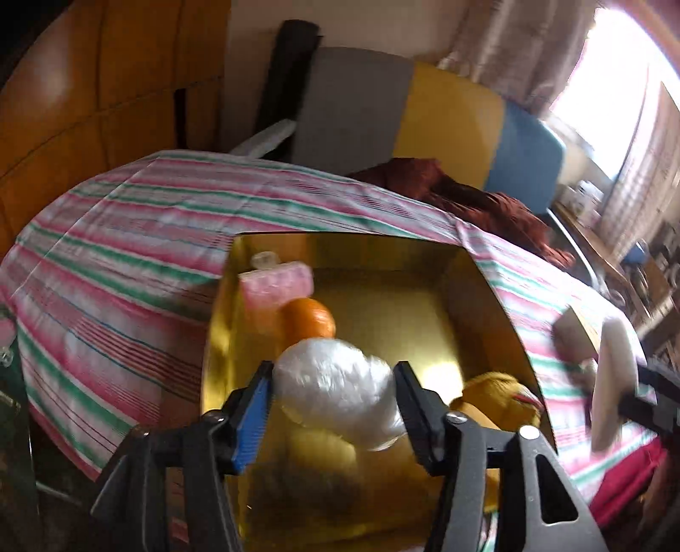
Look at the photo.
(1) How far does the camera sit from the gold box located at [473, 301]?
Solution: 11.1 inches
(2) I'd like the distance from the camera to the point at [309, 460].
Solution: 6.7 inches
(3) The point at [297, 235] to the point at [256, 395], how far?
Solution: 7.9 inches
(4) Less than 7.9 inches from the camera: is that where the point at [256, 395] is?
Solution: yep
(5) For this image, is the point at [297, 235] less than 20 inches away from the camera?
Solution: yep
(6) quick q: the point at [286, 338] under 16 inches from the cam?
Solution: yep
(7) distance from the point at [286, 338] to the gold box located at [473, 301]?
Solution: 8.7 inches
(8) Any idea how far the point at [466, 339] is from the point at [260, 312]?
Solution: 8.8 inches
